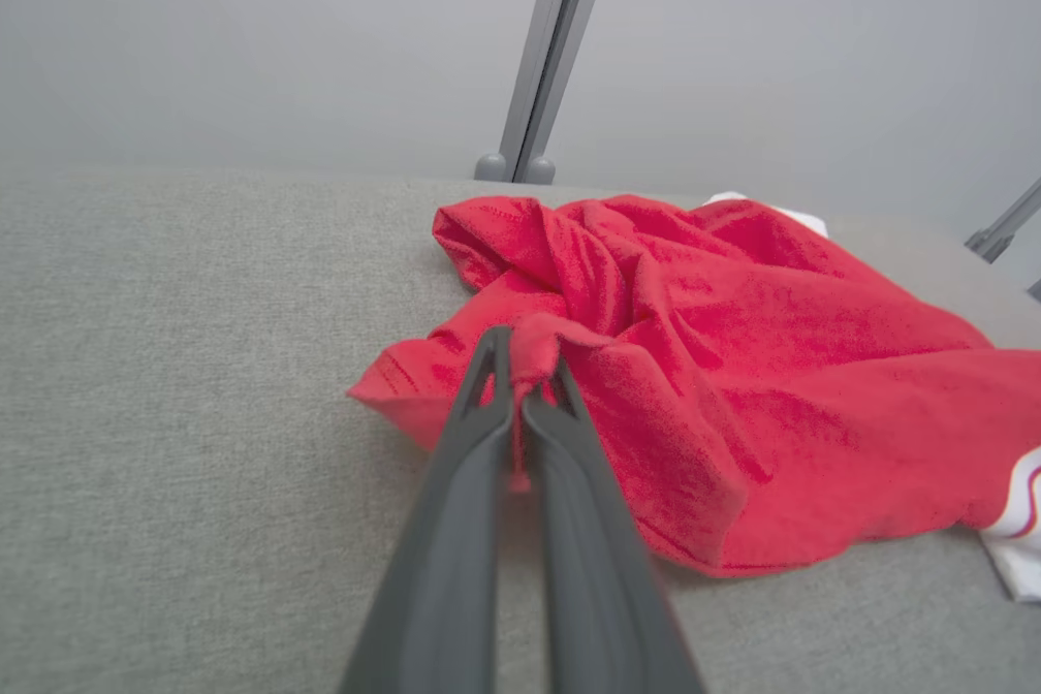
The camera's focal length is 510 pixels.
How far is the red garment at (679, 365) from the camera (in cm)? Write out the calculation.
Actual size ≈ 27.6 cm
Edge pixels: (454, 264), (1003, 510)
Size in the image = √((1003 - 454)² + (510 - 264)²) = 602 px
Distance = focal length × actual size / size in the image = 510 × 27.6 / 602 = 23.4 cm
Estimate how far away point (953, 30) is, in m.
0.662
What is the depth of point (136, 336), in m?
0.197
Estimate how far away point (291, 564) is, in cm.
15.4
